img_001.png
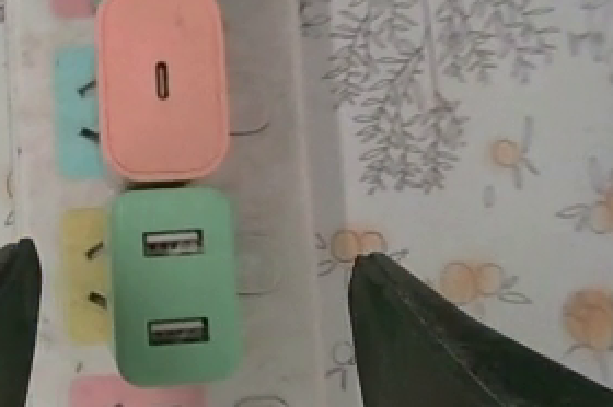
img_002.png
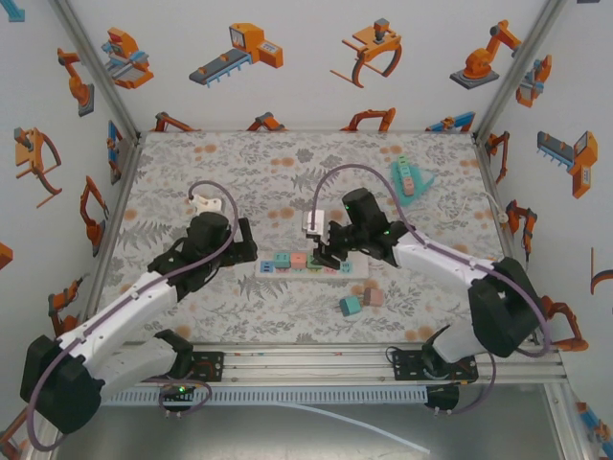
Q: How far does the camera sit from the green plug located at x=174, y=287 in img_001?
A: 17.4 cm
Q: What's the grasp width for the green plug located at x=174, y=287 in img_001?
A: 2.6 cm
